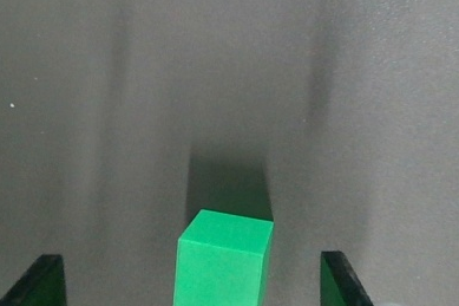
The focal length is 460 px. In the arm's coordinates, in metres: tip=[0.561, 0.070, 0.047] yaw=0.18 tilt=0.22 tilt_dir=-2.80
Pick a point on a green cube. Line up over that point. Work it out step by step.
Green cube: pixel (222, 272)
Going straight down, the gripper lands at: (206, 263)
Gap right in the image ≈ 0.007 m
Gap up in the image ≈ -0.003 m
Image right, in the arm's axes = (cos(yaw), sin(yaw)) = (cos(0.18), sin(0.18)) = (0.984, 0.179)
Image up, in the arm's axes = (-sin(yaw), cos(yaw)) = (-0.179, 0.984)
Move = gap right · image right + gap up · image up = 0.007 · (0.984, 0.179) + (-0.003) · (-0.179, 0.984) = (0.007, -0.002) m
New position = tip + move = (0.561, 0.070) + (0.007, -0.002) = (0.568, 0.068) m
Distance to move = √(0.007² + (-0.002)²) = 0.007 m
Lined up before the move (within 0.02 m)? 0.007 < 0.02, so yes
